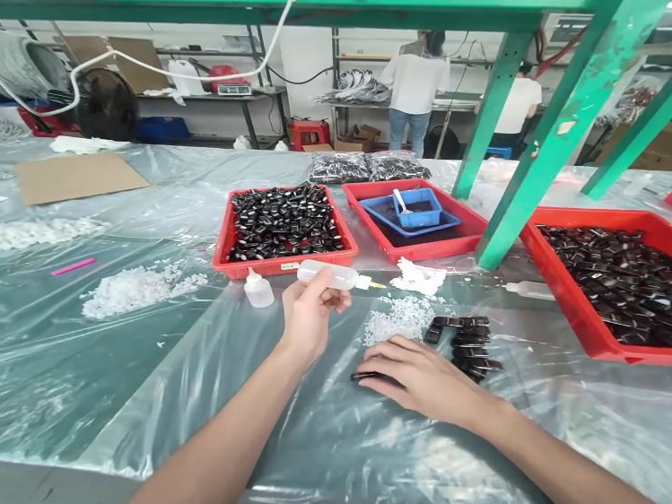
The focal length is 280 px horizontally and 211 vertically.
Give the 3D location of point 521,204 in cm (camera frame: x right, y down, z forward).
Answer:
(27.1, -9.2, 38.2)

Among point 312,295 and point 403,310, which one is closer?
point 312,295

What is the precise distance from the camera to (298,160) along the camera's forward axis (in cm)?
111.3

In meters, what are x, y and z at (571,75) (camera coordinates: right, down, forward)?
(0.244, -0.243, 0.266)

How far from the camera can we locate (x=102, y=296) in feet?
1.668

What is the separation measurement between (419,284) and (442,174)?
0.656 m

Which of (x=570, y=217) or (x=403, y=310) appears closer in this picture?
(x=403, y=310)

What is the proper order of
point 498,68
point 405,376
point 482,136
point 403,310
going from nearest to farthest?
point 405,376 → point 403,310 → point 498,68 → point 482,136

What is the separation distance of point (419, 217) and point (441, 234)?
7.7 cm

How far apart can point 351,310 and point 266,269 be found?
7.84 inches

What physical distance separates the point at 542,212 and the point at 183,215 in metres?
0.846

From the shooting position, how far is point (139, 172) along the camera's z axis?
3.359 ft

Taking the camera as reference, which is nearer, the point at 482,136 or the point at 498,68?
the point at 498,68

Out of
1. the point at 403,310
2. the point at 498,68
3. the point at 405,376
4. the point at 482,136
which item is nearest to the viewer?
the point at 405,376

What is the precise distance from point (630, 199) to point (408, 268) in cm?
91.8

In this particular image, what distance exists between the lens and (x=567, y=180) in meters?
0.805

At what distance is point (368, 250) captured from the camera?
0.596 meters

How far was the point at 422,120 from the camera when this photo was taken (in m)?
2.324

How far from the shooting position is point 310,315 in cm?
29.3

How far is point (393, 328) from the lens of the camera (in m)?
0.413

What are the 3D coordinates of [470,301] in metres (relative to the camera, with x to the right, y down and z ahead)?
(0.229, 0.112, 0.455)

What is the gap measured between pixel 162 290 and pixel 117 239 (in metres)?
0.277

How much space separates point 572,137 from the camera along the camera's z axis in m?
0.303
